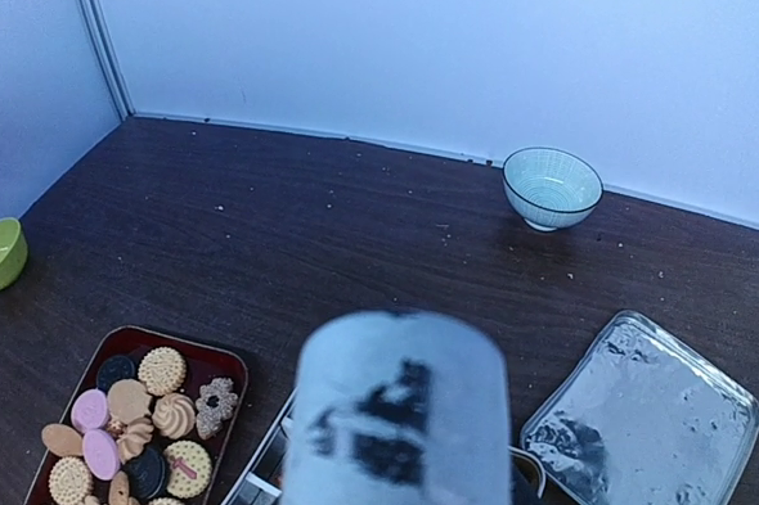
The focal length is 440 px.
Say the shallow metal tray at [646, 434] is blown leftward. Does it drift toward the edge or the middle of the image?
The middle.
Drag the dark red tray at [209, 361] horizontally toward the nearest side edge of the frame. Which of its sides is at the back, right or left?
Right.
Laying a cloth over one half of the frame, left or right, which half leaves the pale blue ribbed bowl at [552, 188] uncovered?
Left.
